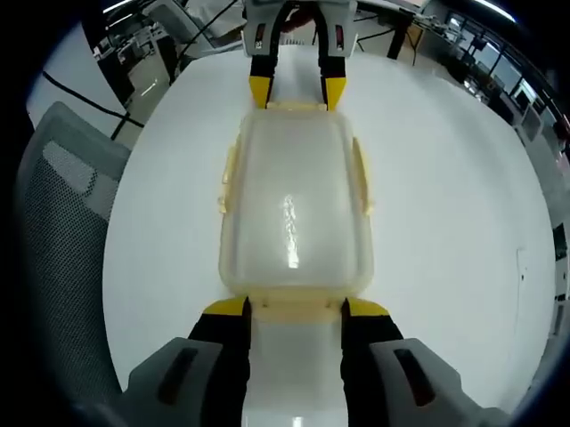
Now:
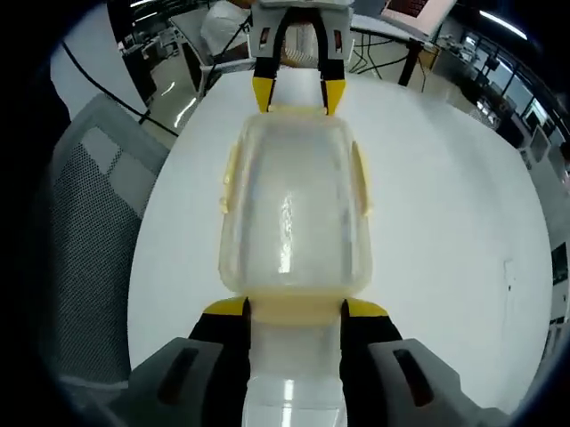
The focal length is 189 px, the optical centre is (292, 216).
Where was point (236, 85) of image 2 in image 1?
[204, 70]
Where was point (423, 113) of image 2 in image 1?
[419, 88]
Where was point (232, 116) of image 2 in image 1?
[196, 103]
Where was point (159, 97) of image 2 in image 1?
[139, 97]
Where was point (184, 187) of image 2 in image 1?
[143, 194]
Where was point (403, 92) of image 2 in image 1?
[395, 66]
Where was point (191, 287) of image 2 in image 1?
[160, 318]
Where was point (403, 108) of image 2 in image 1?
[397, 82]
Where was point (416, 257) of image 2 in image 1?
[431, 261]
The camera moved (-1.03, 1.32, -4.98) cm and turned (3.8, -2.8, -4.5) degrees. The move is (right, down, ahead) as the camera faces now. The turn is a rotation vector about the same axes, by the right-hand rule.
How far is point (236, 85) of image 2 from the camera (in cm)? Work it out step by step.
Same point in image 1: (204, 70)
Lens distortion: too large to triangulate
Depth by eye: about 31.5 cm
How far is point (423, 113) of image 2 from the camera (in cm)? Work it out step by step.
Same point in image 1: (419, 88)
Lens distortion: too large to triangulate
Depth by eye: about 28.8 cm
